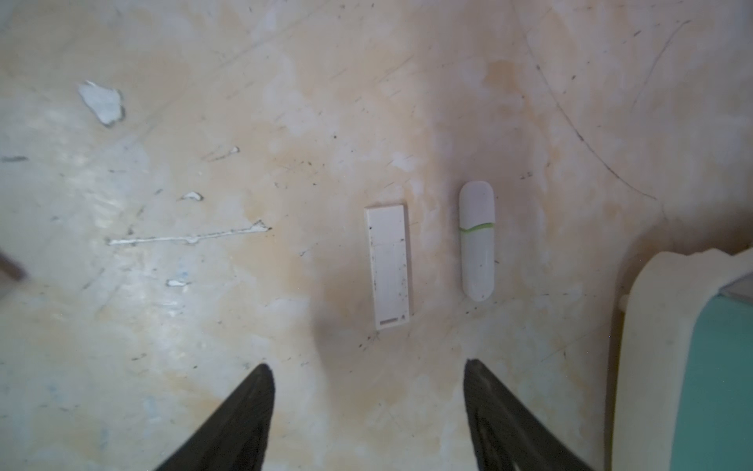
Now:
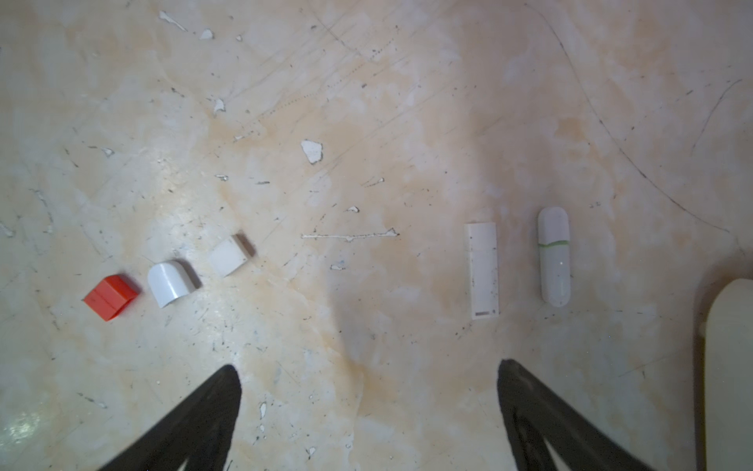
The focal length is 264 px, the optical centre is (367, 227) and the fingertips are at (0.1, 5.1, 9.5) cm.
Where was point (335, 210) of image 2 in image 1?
[162, 200]
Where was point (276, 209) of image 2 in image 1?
[50, 202]
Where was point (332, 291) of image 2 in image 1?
[174, 316]
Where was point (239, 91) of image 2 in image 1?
out of view
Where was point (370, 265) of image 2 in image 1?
[231, 274]
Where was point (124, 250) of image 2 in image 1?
out of view
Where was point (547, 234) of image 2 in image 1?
[469, 216]
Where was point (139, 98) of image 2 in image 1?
out of view
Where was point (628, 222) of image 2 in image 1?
[560, 195]
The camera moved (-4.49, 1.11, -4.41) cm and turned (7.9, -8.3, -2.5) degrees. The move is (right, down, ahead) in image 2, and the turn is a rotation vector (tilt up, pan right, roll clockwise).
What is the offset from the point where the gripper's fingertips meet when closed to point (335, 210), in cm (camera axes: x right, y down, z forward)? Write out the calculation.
In image 1: (162, 200)
Lens distortion: small
With the camera's turn undone = (162, 200) rotated by (-7.9, 8.3, 2.5) degrees = (219, 230)
Disparity in x = 219 - 335 = -116 px
Pixels from centre = 219 - 367 = -148 px
Depth = (focal length * move right - pixels from centre * move ahead) / disparity = (264 * (-4.49) - (-148) * (-4.41)) / (-116) = (-1185.36 - 652.68) / (-116) = -1838.04 / (-116) = 15.8 cm
Right of the camera = (x - centre x) * depth / focal length = (335 - 367) * 15.8 / 264 = -1.9 cm
Down from the camera = (y - centre y) * depth / focal length = (210 - 227) * 15.8 / 264 = -1.0 cm
Offset = (right, down, depth) - fingertips = (-1.9, -1.0, 15.8) - (0.1, 5.1, 9.5) = (-2.0, -6.1, 6.3) cm
If I closed now, would that point be between the fingertips? no
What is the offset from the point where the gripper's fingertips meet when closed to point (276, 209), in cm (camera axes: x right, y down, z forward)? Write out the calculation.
In image 1: (50, 202)
Lens distortion: small
With the camera's turn undone = (50, 202) rotated by (-7.9, 8.3, 2.5) degrees = (132, 228)
Disparity in x = 132 - 276 = -144 px
Pixels from centre = 132 - 367 = -235 px
Depth = (focal length * move right - pixels from centre * move ahead) / disparity = (264 * (-4.49) - (-235) * (-4.41)) / (-144) = (-1185.36 - 1036.35) / (-144) = -2221.71 / (-144) = 15.4 cm
Right of the camera = (x - centre x) * depth / focal length = (276 - 367) * 15.4 / 264 = -5.3 cm
Down from the camera = (y - centre y) * depth / focal length = (209 - 227) * 15.4 / 264 = -1.1 cm
Offset = (right, down, depth) - fingertips = (-5.3, -1.1, 15.4) - (0.1, 5.1, 9.5) = (-5.4, -6.2, 5.9) cm
If I closed now, would that point be between the fingertips? no
